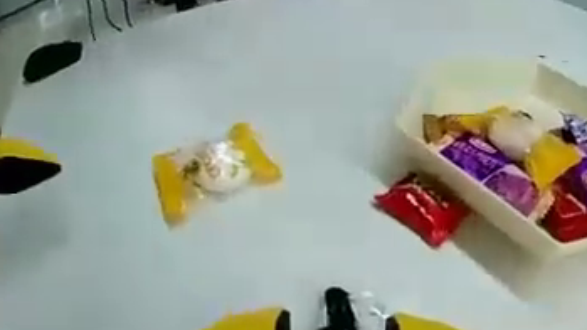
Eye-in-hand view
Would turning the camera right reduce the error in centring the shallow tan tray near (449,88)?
Yes.
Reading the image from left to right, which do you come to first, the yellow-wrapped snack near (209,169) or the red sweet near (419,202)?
The yellow-wrapped snack.
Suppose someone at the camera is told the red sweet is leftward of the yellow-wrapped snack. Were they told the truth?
No.
